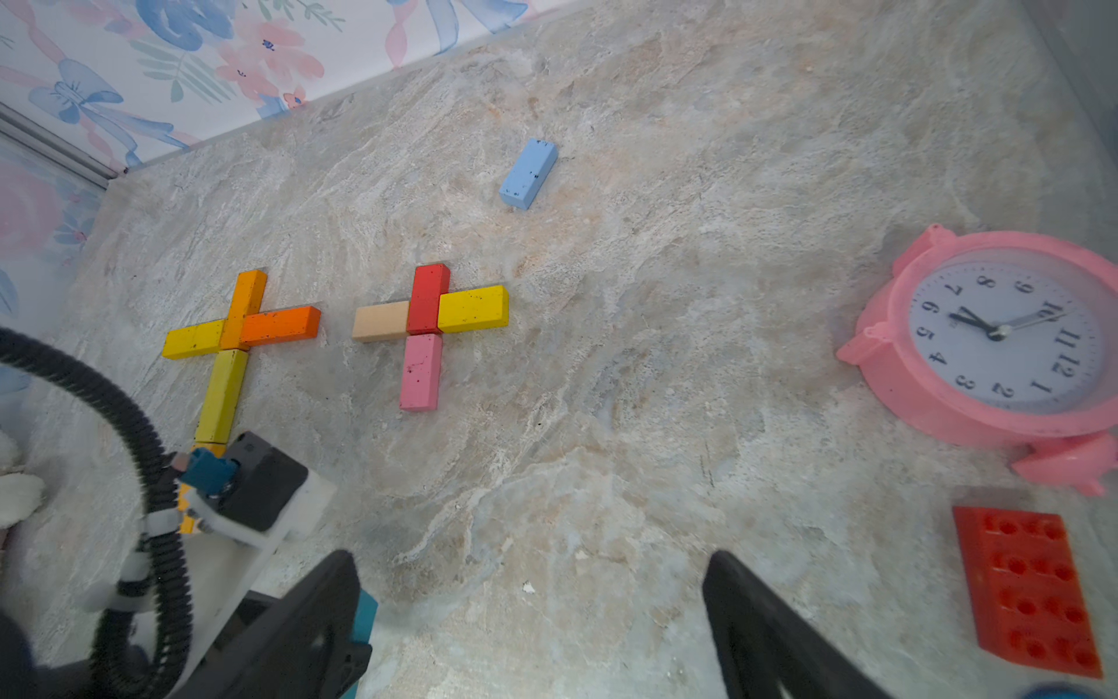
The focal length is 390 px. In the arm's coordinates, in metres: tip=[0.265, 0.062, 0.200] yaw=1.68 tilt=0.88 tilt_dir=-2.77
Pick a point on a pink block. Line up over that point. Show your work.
Pink block: pixel (421, 370)
Spot straight below the gripper: (620, 536)
Gap right in the picture ≈ -0.157 m
Gap up in the picture ≈ 0.119 m
Picture right, in the arm's axes = (cos(yaw), sin(yaw)) = (cos(1.68), sin(1.68)) = (-0.109, 0.994)
Picture up, in the arm's axes = (-sin(yaw), cos(yaw)) = (-0.994, -0.109)
Move = gap right × picture right + gap up × picture up = -0.157 × (-0.109, 0.994) + 0.119 × (-0.994, -0.109) = (-0.101, -0.169) m
Target = tip + move = (0.265, 0.062) + (-0.101, -0.169) = (0.164, -0.107) m
Length of the move = √((-0.101)² + (-0.169)²) = 0.197 m
Lined up to begin with (within 0.02 m)? 0.197 ≥ 0.02, so no
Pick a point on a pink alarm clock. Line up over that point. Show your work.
Pink alarm clock: pixel (991, 345)
Spot straight below the gripper: (620, 536)
Gap right in the picture ≈ 0.207 m
Gap up in the picture ≈ 0.093 m
Picture right, in the arm's axes = (cos(yaw), sin(yaw)) = (cos(1.68), sin(1.68)) = (-0.109, 0.994)
Picture up, in the arm's axes = (-sin(yaw), cos(yaw)) = (-0.994, -0.109)
Move = gap right × picture right + gap up × picture up = 0.207 × (-0.109, 0.994) + 0.093 × (-0.994, -0.109) = (-0.115, 0.196) m
Target = tip + move = (0.265, 0.062) + (-0.115, 0.196) = (0.150, 0.258) m
Length of the move = √((-0.115)² + 0.196²) = 0.227 m
Lined up to begin with (within 0.02 m)? 0.227 ≥ 0.02, so no
